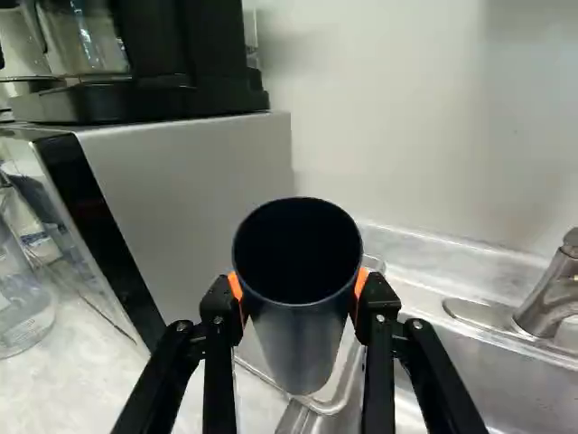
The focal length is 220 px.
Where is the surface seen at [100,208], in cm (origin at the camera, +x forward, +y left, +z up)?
(19.1, 17.5, 1.6)

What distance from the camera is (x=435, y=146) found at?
1.302 ft

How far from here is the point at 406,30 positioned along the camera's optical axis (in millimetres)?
343

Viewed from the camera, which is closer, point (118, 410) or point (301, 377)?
point (301, 377)

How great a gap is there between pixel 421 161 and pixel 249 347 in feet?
1.49

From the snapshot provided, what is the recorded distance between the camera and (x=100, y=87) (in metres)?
0.19

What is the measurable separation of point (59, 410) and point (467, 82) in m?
0.76

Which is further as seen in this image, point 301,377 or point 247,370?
point 247,370

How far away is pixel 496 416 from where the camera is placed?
0.37 metres

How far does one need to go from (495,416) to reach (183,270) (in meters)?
0.59

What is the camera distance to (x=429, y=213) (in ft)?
1.49

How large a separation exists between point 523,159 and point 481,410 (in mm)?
456

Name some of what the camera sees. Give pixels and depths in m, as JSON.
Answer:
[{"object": "tray", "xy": [343, 381], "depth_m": 0.283}, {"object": "cup", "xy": [299, 319], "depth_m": 0.104}]

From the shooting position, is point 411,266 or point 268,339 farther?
point 411,266

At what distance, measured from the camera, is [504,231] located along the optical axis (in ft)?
1.33

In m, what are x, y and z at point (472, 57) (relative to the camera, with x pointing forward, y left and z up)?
(0.322, -0.272, 0.261)

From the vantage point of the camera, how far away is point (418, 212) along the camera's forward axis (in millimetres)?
462

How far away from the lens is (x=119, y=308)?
0.23 meters
